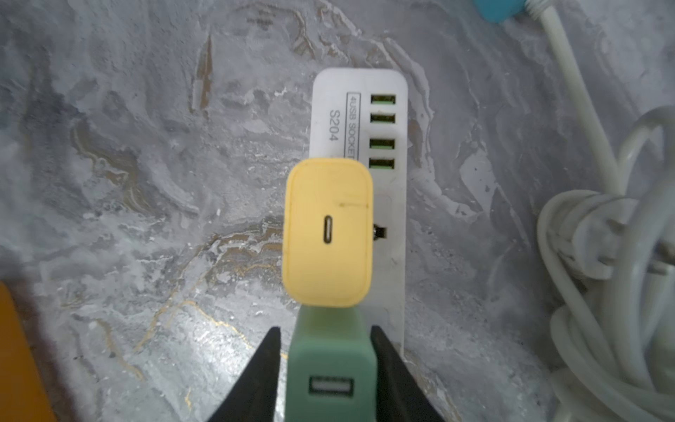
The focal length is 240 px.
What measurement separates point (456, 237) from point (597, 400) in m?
0.087

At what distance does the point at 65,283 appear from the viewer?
143mm

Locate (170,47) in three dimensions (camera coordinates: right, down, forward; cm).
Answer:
(-10.5, -9.9, 15.7)

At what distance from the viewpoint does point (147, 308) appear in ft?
0.465

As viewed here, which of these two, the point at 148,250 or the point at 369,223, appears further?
the point at 148,250

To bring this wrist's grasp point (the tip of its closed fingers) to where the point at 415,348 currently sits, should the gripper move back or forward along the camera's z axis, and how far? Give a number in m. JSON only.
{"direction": "forward", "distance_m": 0.044}

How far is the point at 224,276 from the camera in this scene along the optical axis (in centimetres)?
14.3

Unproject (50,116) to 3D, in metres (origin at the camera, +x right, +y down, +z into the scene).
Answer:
(-0.180, -0.055, 0.152)

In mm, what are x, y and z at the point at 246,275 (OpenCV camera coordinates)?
(-50, 38, 143)

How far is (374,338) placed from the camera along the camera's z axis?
8.4 centimetres

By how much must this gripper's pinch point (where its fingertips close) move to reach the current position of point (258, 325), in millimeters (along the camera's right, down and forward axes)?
(-42, 15, 46)

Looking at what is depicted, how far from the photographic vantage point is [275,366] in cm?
7.8

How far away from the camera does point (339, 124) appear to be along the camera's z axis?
140 mm

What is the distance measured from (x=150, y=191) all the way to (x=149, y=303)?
0.064 m

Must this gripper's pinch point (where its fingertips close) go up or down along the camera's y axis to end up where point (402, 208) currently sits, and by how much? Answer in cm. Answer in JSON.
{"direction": "up", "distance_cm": 5.0}

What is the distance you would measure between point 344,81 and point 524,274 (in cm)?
15.2

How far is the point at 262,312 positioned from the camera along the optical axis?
14.1 centimetres

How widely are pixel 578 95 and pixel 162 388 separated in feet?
0.971

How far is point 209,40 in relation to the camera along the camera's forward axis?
15.7cm

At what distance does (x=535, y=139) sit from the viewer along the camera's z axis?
0.480ft

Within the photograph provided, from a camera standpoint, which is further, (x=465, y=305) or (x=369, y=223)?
(x=465, y=305)

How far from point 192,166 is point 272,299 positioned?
0.092 metres

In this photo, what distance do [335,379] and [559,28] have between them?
0.220 metres

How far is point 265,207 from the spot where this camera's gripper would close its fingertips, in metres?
0.082

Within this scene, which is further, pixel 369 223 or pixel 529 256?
pixel 529 256
